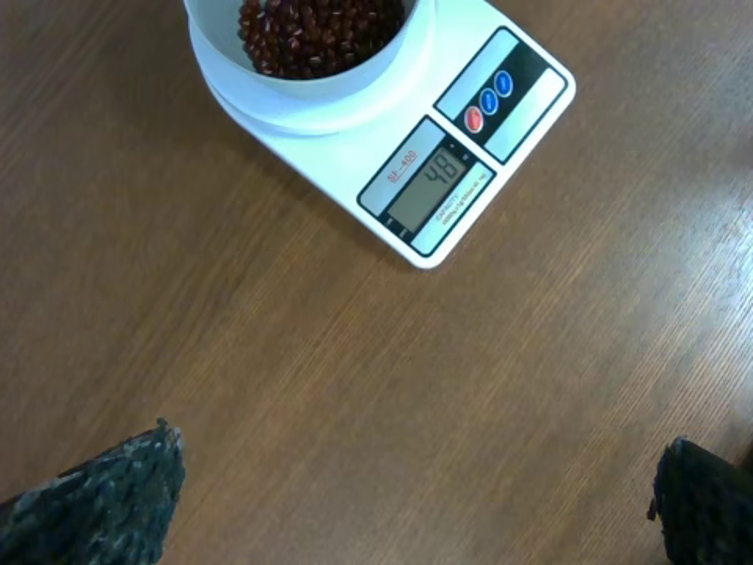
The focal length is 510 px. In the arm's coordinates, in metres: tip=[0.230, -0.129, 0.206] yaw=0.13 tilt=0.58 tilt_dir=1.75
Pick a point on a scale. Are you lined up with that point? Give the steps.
Scale: at (458, 149)
Where the gripper would land: (437, 381)
Gap right in the image ~ 0.012 m
Gap up in the image ~ 0.139 m
Image right, in the arm's axes = (cos(yaw), sin(yaw)) = (cos(0.13), sin(0.13)) = (0.992, 0.130)
Image up, in the arm's axes = (-sin(yaw), cos(yaw)) = (-0.130, 0.992)
Move = gap right * image right + gap up * image up = 0.012 * (0.992, 0.130) + 0.139 * (-0.130, 0.992) = (-0.006, 0.139) m
New position = tip + move = (0.230, -0.129) + (-0.006, 0.139) = (0.224, 0.010) m
Distance to move = sqrt((-0.006)**2 + 0.139**2) = 0.139 m
Lined up (within 0.02 m)? 0.139 >= 0.02, so no
